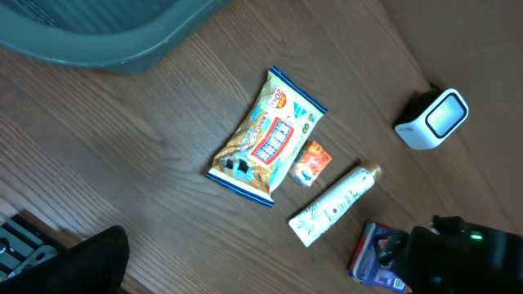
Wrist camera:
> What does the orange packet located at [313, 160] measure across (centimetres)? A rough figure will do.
5cm
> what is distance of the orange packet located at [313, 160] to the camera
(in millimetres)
497mm
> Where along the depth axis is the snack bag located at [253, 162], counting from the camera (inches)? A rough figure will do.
18in
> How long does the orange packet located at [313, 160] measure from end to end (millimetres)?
79mm
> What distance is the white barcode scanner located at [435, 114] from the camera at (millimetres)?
550mm
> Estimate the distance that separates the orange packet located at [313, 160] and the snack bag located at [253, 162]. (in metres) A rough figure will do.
0.12m
